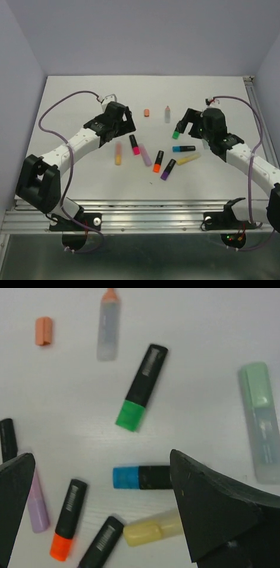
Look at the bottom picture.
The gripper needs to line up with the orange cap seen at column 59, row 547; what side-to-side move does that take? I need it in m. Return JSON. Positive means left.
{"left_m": 0.059}
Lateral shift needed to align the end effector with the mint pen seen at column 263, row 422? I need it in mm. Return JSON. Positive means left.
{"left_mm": -152}
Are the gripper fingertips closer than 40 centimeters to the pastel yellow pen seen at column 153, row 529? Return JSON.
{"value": true}
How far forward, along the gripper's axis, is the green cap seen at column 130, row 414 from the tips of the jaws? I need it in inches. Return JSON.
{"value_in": 4.2}
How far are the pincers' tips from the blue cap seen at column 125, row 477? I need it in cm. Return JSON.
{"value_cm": 12.9}
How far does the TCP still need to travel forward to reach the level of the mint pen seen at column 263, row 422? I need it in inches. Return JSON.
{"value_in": 2.5}
